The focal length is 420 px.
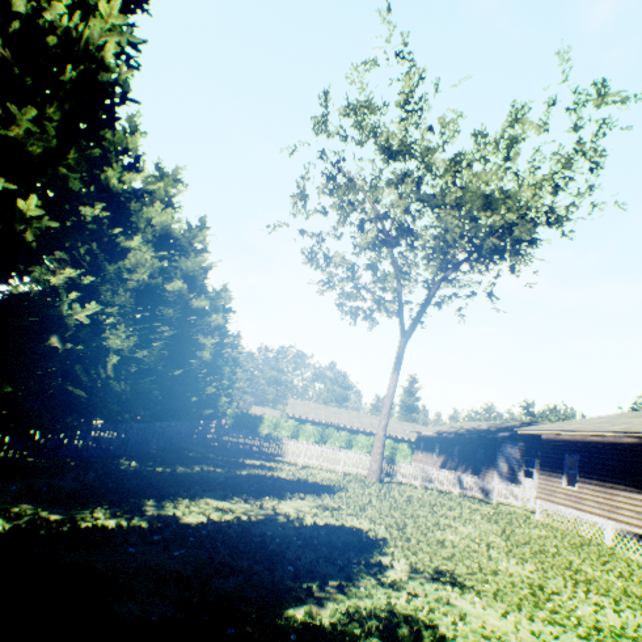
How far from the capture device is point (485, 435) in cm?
2943

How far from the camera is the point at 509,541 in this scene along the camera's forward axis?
12.5 meters

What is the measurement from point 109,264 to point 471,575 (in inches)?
528

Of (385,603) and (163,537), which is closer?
(385,603)

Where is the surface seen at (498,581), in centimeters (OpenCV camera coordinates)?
(359, 526, 800)

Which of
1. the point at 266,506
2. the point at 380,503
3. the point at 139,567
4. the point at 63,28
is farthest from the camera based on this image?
the point at 380,503

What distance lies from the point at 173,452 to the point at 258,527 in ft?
35.2

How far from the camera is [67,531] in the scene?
244 inches

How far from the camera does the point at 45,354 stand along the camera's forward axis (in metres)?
8.32

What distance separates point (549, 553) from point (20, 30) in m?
17.3

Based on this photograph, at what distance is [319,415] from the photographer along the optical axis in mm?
53942

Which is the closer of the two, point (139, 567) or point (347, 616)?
point (347, 616)

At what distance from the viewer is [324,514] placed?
11279 millimetres

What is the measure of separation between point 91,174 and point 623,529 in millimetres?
21192

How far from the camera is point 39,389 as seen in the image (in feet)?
40.2

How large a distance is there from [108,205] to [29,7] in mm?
6099

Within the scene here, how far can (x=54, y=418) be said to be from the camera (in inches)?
461

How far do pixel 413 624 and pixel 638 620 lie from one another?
17.6 ft

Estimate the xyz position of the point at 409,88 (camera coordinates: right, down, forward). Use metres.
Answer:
(3.82, -9.87, 18.43)

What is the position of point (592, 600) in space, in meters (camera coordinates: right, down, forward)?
(5.48, 5.64, 7.88)

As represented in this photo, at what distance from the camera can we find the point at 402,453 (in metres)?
50.2

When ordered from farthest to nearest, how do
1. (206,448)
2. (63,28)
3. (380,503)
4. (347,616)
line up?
(206,448), (380,503), (63,28), (347,616)
